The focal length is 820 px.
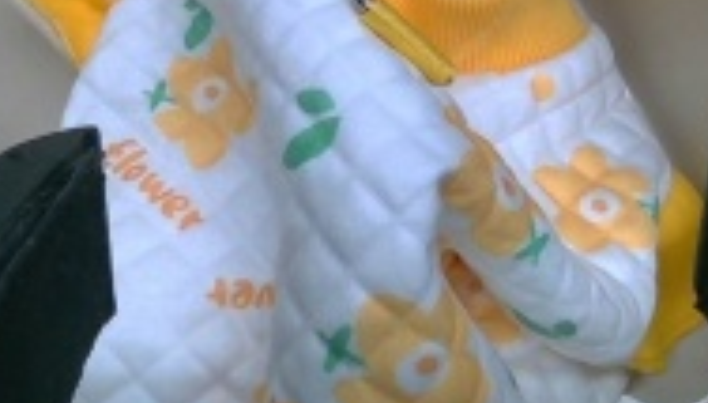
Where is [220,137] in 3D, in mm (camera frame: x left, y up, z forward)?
(30, 14, 182)

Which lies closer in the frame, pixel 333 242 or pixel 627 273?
pixel 333 242

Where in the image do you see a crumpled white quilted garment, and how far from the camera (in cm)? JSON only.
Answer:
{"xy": [333, 224], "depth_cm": 12.9}

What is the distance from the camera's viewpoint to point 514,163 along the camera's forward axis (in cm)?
19.3

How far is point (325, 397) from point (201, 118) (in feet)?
0.260

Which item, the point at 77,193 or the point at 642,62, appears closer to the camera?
the point at 77,193

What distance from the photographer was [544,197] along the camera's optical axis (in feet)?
0.628

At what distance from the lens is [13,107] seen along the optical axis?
227 mm

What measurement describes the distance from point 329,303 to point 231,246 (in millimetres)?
48

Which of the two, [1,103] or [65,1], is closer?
[65,1]

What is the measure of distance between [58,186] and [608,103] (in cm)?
15.7

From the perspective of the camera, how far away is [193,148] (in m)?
0.182

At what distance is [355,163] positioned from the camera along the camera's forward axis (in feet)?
0.421

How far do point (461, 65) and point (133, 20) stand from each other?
0.080 meters

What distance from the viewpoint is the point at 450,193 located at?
129mm

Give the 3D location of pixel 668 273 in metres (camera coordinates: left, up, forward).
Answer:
(-0.076, -0.017, 0.203)

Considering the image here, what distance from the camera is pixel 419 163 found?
0.125 meters

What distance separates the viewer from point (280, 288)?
139 millimetres
